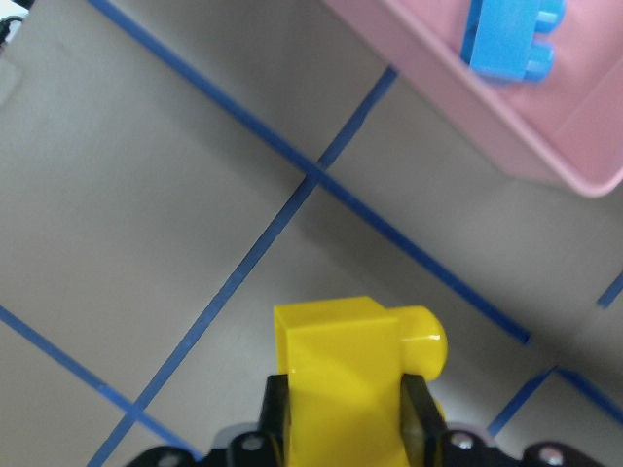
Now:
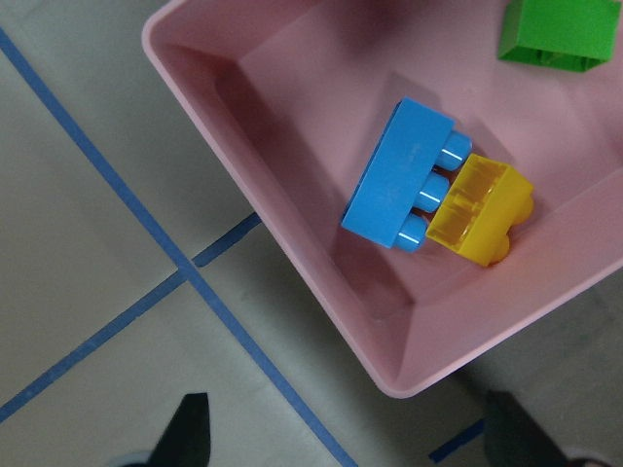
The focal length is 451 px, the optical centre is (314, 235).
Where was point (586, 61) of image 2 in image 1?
out of view
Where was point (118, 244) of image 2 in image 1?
[242, 166]
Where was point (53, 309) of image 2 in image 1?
[195, 250]
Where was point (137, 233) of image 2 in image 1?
[259, 150]
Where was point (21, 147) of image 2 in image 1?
[125, 96]
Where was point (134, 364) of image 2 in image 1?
[288, 282]
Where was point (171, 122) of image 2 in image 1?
[264, 27]
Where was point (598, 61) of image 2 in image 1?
out of view
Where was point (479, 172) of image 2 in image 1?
out of view
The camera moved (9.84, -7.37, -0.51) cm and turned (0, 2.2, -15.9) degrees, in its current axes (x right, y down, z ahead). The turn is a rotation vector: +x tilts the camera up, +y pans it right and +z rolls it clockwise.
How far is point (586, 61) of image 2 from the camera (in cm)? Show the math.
Match in image 1: out of view, so can't triangulate
Depth ~ 30.6 cm
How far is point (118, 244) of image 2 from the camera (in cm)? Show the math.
Match in image 1: (242, 166)
Lens distortion: small
Corrected for the turn = (242, 166) rotated by (0, -2.2, 15.9) degrees = (246, 146)
Disparity in x = 246 - 118 = 128 px
Pixels from centre = 246 - 314 = -68 px
Depth = (focal length * move right - pixels from centre * move ahead) / disparity = (451 * 9.84 - (-68) * (-0.51)) / 128 = (4437.84 - 34.68) / 128 = 4403.16 / 128 = 34.4 cm
